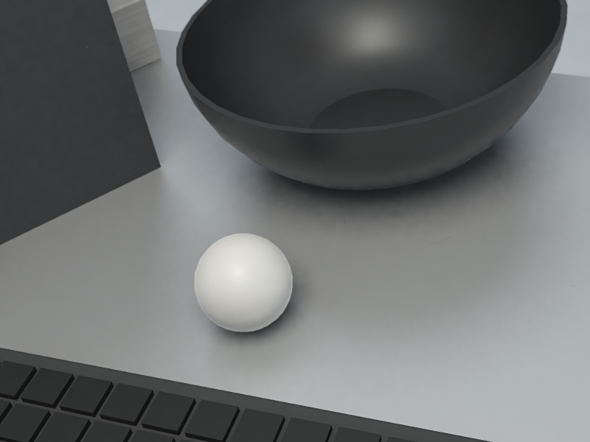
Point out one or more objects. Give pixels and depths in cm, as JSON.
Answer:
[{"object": "ball", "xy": [243, 282], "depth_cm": 37.1}]

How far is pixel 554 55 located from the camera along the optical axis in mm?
409

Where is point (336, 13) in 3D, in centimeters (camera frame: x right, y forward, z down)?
(2.5, 53.7, -12.4)

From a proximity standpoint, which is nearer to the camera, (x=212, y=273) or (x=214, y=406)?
(x=214, y=406)

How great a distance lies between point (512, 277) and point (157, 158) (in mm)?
210

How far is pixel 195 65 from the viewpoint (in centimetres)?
47.4

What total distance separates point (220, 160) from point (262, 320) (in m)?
0.15

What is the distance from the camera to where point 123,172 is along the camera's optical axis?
495 millimetres

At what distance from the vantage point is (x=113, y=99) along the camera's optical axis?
0.47 m

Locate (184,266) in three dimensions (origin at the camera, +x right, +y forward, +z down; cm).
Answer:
(-5.4, 43.9, 2.2)

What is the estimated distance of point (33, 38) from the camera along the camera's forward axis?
0.43 meters

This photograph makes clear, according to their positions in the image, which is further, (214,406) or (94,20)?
(94,20)

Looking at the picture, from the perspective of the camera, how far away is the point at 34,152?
460 millimetres

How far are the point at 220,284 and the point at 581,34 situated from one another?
6.939 feet

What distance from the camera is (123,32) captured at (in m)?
0.57

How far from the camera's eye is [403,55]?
1.740 ft

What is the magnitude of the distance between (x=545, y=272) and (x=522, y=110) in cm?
7.5

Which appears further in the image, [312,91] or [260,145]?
[312,91]
